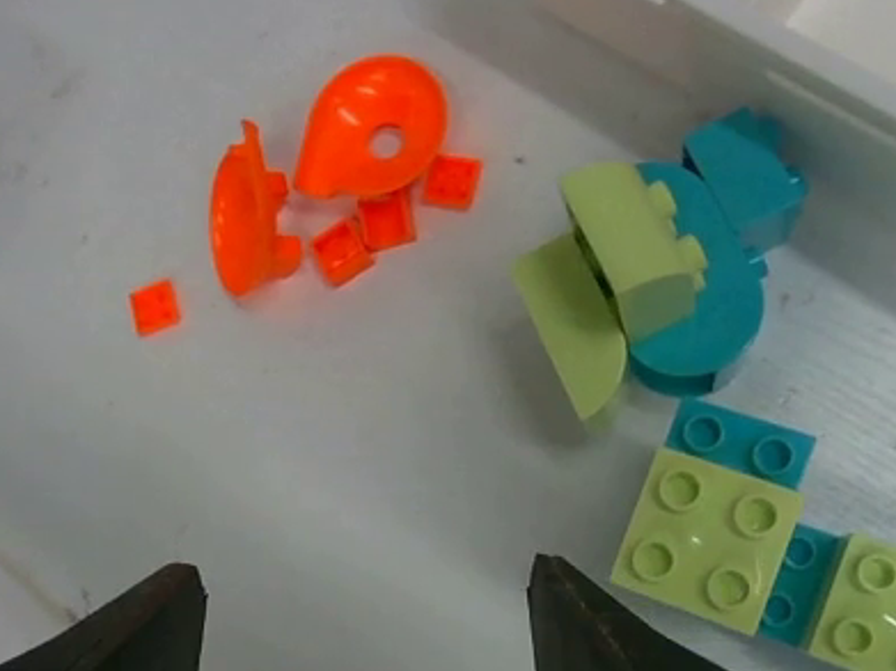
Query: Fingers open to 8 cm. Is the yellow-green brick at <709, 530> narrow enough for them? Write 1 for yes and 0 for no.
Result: 1
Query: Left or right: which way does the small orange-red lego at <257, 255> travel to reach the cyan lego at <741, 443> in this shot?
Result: Right.
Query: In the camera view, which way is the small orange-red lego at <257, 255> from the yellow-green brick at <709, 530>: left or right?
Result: Left.
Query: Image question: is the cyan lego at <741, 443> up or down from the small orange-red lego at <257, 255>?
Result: Down.
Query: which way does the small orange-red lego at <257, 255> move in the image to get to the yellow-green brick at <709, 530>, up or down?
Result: Down.
